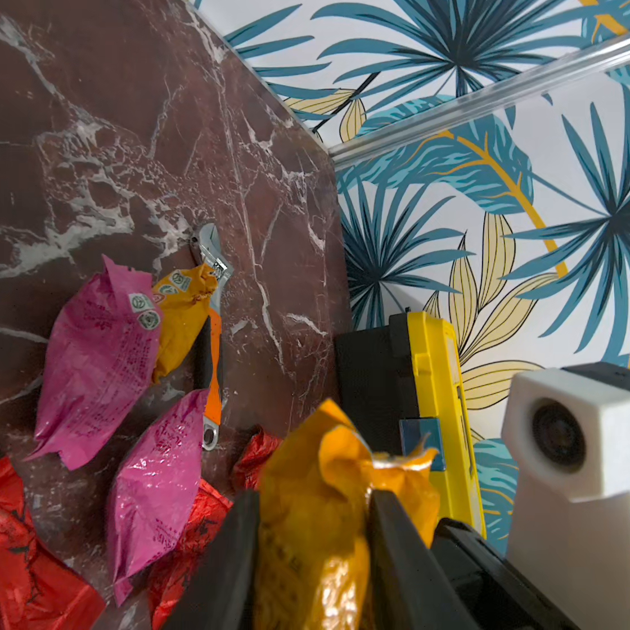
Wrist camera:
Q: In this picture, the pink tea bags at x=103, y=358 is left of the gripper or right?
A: Left
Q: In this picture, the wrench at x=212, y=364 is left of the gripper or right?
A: Left
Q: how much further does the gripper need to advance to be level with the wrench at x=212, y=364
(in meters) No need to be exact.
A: Approximately 0.22 m
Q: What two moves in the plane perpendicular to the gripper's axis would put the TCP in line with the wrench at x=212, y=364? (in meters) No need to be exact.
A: Left: 0.09 m, then down: 0.13 m
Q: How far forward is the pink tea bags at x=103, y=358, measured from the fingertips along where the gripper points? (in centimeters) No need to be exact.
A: Approximately 13 cm
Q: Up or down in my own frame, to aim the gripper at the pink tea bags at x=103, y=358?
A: Down
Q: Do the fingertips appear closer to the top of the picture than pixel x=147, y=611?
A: Yes
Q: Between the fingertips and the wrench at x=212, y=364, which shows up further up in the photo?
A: The wrench at x=212, y=364
